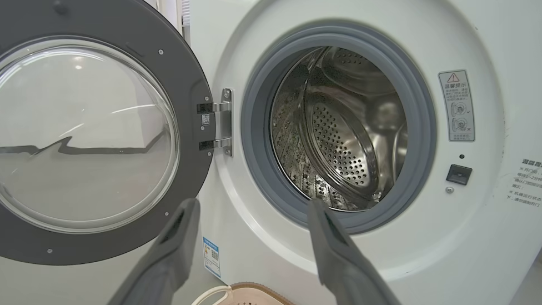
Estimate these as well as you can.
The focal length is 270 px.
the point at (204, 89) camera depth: 20.8 inches
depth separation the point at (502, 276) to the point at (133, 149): 5.2 inches
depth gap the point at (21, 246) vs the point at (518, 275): 2.7 inches
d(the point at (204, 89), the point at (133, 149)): 6.9 inches
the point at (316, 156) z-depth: 35.8 inches
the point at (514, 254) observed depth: 12.4 inches
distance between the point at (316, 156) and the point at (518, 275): 24.5 inches
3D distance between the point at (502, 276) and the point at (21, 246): 27.1 inches
